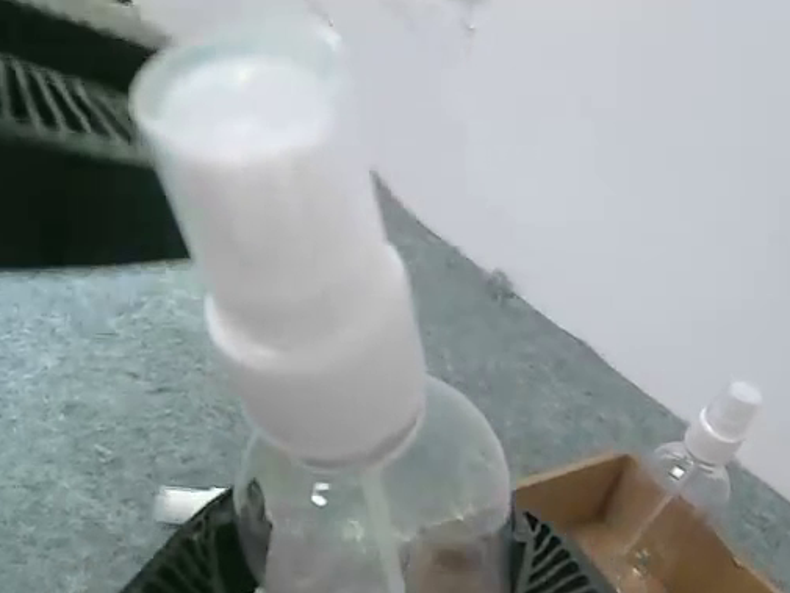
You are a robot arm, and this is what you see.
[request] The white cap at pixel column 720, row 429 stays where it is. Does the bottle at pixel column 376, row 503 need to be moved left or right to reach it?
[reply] right
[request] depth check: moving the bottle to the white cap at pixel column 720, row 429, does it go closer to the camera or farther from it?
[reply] farther
